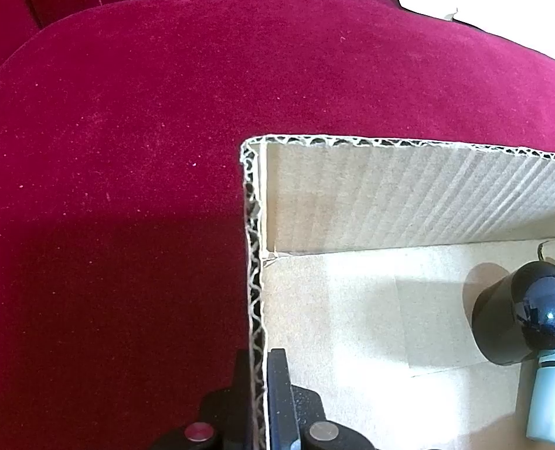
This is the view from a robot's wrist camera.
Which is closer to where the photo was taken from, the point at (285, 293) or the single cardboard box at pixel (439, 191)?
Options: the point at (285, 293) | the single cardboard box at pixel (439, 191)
the single cardboard box at pixel (439, 191)

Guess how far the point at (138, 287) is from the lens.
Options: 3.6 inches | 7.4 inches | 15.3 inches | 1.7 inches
7.4 inches

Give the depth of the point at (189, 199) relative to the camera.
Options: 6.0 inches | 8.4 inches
8.4 inches

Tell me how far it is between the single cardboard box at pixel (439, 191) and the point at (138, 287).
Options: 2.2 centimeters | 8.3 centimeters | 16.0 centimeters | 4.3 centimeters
16.0 centimeters

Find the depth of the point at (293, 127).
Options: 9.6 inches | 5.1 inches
9.6 inches

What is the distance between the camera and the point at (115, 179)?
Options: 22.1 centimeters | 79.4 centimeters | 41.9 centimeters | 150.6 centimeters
22.1 centimeters

